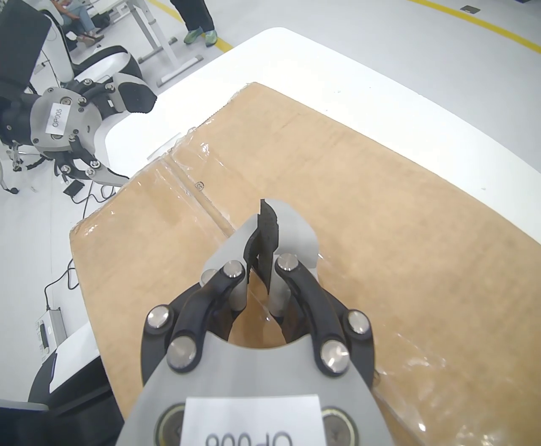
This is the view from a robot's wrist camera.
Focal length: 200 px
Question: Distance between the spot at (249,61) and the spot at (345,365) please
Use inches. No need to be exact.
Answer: 24

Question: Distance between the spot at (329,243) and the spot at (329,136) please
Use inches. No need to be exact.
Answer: 3

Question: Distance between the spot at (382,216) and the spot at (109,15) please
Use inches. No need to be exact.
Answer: 181

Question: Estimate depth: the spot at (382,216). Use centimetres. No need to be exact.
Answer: 12

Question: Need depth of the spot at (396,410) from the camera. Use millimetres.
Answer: 84

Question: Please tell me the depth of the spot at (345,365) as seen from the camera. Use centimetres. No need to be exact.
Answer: 5

